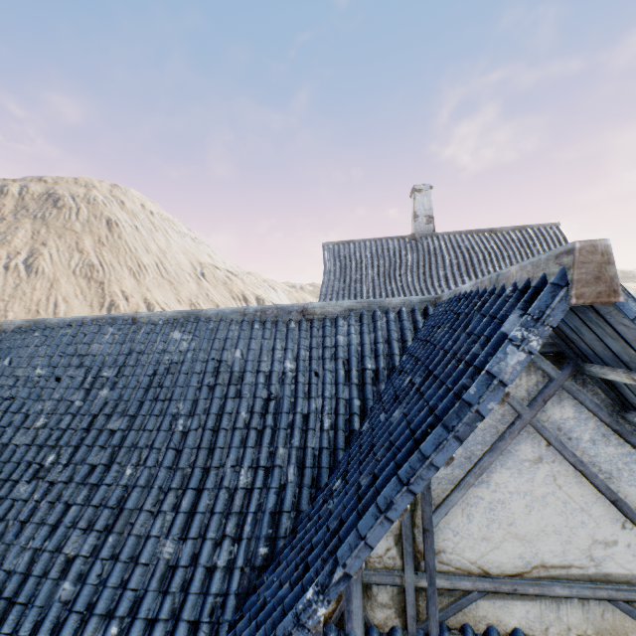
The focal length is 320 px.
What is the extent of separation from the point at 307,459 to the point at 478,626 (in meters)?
1.94

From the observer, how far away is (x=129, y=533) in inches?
130

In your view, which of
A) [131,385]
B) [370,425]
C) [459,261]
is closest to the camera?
[370,425]

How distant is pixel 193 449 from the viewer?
388 cm

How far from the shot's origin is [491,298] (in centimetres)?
245

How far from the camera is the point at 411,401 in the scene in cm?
251

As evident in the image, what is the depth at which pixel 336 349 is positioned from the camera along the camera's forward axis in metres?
4.43

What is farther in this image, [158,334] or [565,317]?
[158,334]

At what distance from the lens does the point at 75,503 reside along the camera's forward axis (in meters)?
3.58

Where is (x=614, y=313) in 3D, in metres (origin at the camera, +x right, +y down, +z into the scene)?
(1.56, -0.02, 1.68)

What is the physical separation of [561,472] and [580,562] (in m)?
0.67

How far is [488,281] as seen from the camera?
274cm

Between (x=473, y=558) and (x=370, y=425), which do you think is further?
(x=370, y=425)

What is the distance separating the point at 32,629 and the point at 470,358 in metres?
4.41

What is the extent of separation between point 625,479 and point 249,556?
321 cm

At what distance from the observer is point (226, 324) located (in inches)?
199

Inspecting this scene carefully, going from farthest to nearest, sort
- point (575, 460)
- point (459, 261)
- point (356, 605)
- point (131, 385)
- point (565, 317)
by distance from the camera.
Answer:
point (459, 261) → point (131, 385) → point (356, 605) → point (575, 460) → point (565, 317)

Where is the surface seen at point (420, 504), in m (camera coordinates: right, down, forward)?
(0.82, 1.49, 2.55)

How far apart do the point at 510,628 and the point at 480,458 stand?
1.30 metres

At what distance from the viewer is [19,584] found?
311 centimetres

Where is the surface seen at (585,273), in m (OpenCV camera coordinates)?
(1.36, -0.22, 1.62)

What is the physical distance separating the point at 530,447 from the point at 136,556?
149 inches

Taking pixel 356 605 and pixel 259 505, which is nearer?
pixel 356 605
